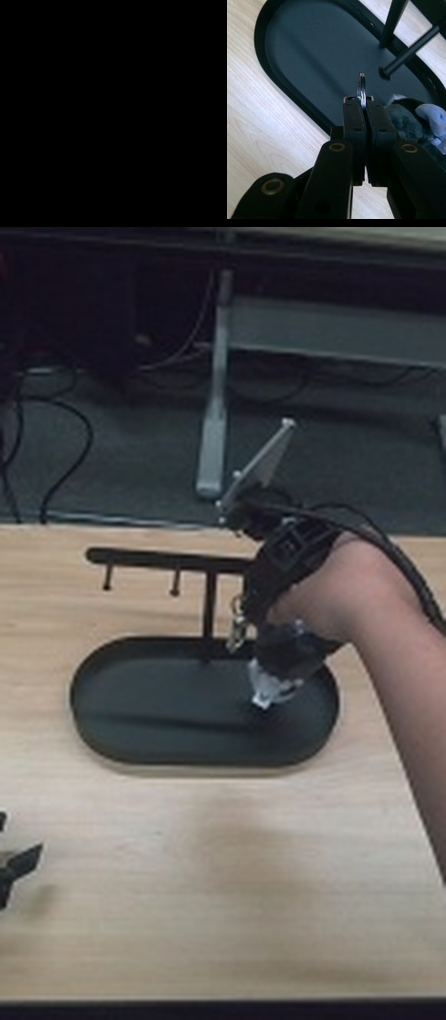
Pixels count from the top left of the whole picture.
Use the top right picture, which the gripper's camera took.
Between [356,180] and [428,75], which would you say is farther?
[428,75]

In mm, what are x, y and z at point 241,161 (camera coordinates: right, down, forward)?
(-147, 81, 313)

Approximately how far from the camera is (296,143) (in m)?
0.301

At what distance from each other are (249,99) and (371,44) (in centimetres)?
19.9

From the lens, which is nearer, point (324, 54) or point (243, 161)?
point (324, 54)

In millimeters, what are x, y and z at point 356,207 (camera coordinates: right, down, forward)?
(30, 148, 297)

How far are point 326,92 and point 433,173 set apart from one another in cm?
24.1

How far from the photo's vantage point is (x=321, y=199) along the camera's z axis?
5.0 cm

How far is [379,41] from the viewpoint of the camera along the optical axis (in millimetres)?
278

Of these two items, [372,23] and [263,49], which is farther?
[263,49]

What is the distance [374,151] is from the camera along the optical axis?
0.078 metres

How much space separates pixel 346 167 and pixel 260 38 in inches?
11.26

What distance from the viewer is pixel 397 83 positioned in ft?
0.916

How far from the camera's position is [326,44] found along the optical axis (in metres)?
0.286

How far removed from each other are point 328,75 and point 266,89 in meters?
0.095

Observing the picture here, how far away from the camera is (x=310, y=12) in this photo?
0.285 meters

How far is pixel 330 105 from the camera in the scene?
29.1 cm
